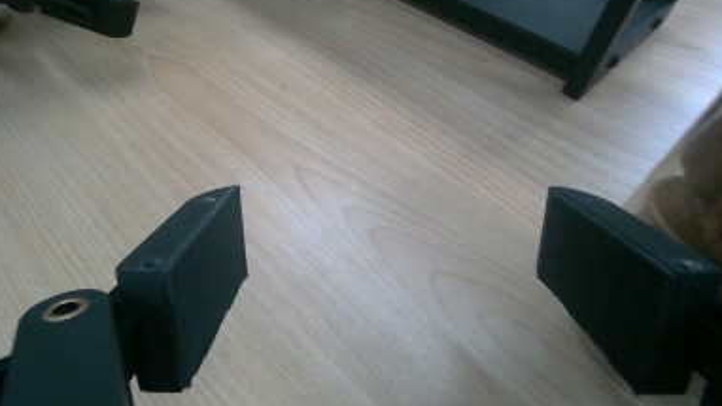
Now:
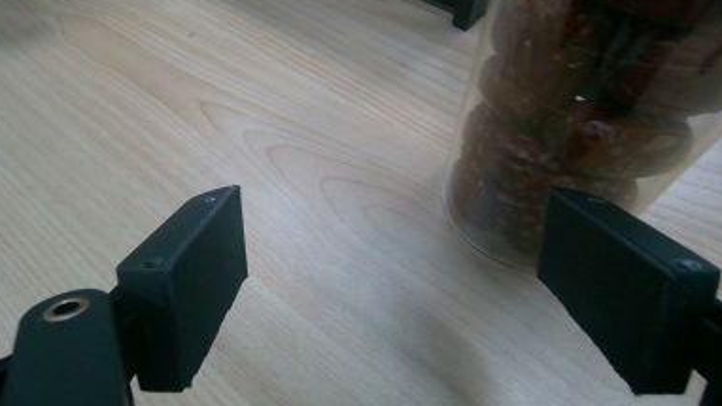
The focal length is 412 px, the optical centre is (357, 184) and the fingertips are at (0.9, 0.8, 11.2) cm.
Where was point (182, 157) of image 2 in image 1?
[278, 233]
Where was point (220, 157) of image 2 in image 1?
[318, 236]
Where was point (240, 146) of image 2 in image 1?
[340, 224]
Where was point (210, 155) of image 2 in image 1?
[308, 233]
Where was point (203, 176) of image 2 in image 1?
[299, 258]
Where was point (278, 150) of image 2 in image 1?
[382, 232]
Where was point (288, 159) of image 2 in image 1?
[393, 245]
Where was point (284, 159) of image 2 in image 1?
[388, 244]
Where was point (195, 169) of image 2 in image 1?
[293, 249]
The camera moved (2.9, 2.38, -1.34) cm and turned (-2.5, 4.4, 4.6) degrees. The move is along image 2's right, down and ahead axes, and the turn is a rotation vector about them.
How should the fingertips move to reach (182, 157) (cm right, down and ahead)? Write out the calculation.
In image 1: (278, 233)
Lens distortion: small
Corrected for the turn = (278, 233) rotated by (2.5, -4.4, -4.6) degrees = (249, 223)
Disparity in x = 249 - 182 = 67 px
Pixels from centre = 249 - 357 = -108 px
Depth = (focal length · move right - pixels from centre · move ahead) / disparity = (412 · 2.9 - (-108) · (-1.34)) / 67 = (1194.8 - 144.72) / 67 = 1050.08 / 67 = 15.7 cm
Right of the camera = (x - centre x) · depth / focal length = (182 - 357) · 15.7 / 412 = -6.7 cm
Down from the camera = (y - centre y) · depth / focal length = (157 - 184) · 15.7 / 412 = -1.0 cm
Offset = (right, down, depth) - fingertips = (-6.7, -1.0, 15.7) - (0.9, 0.8, 11.2) = (-7.6, -1.8, 4.5) cm
Between the fingers? no
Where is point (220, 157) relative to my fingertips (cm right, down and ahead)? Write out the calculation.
In image 1: (318, 236)
Lens distortion: small
Corrected for the turn = (318, 236) rotated by (2.5, -4.4, -4.6) degrees = (290, 223)
Disparity in x = 290 - 220 = 70 px
Pixels from centre = 290 - 357 = -67 px
Depth = (focal length · move right - pixels from centre · move ahead) / disparity = (412 · 2.9 - (-67) · (-1.34)) / 70 = (1194.8 - 89.78) / 70 = 1105.02 / 70 = 15.8 cm
Right of the camera = (x - centre x) · depth / focal length = (220 - 357) · 15.8 / 412 = -5.3 cm
Down from the camera = (y - centre y) · depth / focal length = (157 - 184) · 15.8 / 412 = -1.0 cm
Offset = (right, down, depth) - fingertips = (-5.3, -1.0, 15.8) - (0.9, 0.8, 11.2) = (-6.2, -1.8, 4.6) cm
Between the fingers? no
